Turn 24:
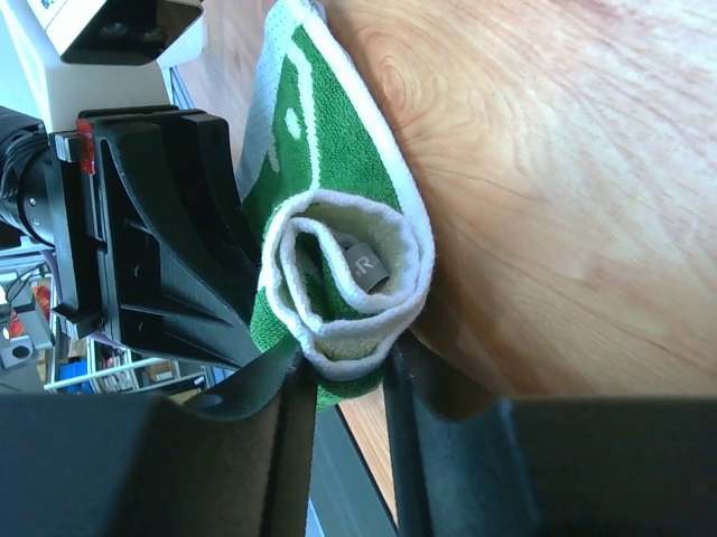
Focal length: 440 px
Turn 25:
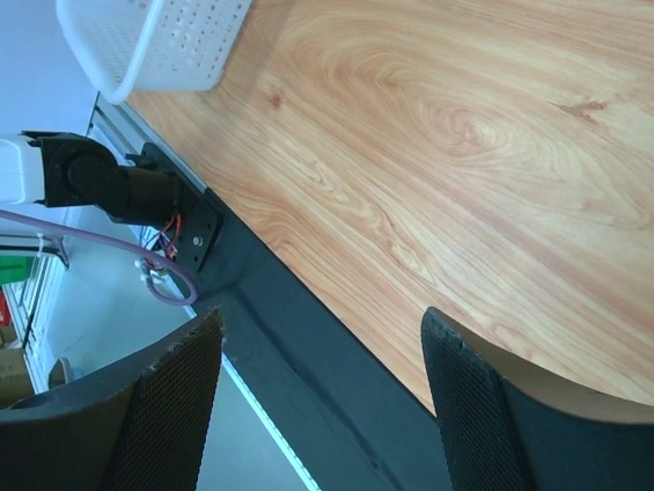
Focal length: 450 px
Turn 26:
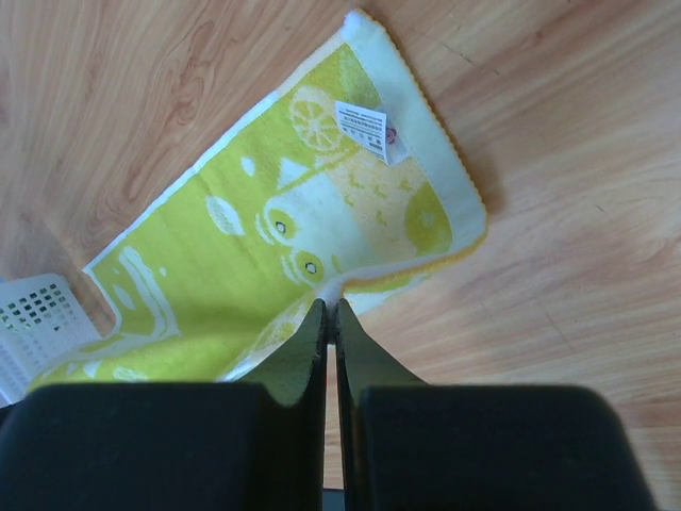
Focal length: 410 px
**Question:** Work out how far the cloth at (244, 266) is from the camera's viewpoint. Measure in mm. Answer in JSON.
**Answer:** {"estimate_mm": 337}

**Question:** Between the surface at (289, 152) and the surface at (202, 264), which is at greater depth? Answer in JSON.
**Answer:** {"estimate": "surface at (202, 264)"}

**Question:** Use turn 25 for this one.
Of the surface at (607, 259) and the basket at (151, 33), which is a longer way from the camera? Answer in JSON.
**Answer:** {"estimate": "basket at (151, 33)"}

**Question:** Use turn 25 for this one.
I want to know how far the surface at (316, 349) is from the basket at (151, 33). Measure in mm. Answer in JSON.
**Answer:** {"estimate_mm": 299}

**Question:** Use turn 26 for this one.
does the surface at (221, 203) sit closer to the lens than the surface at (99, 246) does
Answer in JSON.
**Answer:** {"estimate": true}

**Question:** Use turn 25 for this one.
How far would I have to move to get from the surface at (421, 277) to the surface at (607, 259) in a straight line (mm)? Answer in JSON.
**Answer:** {"estimate_mm": 111}

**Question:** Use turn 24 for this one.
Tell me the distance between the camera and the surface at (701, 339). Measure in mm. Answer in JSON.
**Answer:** {"estimate_mm": 66}

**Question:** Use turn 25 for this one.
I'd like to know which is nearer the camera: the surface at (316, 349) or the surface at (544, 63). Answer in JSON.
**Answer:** {"estimate": "surface at (544, 63)"}

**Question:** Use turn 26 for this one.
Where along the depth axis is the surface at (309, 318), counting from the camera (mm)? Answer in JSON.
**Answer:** {"estimate_mm": 122}

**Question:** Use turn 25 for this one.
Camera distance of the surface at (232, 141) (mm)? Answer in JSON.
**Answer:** {"estimate_mm": 461}

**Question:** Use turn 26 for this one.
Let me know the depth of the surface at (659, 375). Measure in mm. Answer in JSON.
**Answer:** {"estimate_mm": 198}

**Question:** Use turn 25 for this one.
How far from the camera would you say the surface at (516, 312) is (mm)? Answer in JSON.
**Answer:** {"estimate_mm": 261}

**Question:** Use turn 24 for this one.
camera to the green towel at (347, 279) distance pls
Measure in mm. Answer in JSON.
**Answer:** {"estimate_mm": 116}

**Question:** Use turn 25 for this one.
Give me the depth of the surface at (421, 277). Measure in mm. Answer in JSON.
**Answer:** {"estimate_mm": 305}

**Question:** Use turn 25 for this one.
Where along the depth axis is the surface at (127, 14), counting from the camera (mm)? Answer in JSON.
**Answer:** {"estimate_mm": 553}

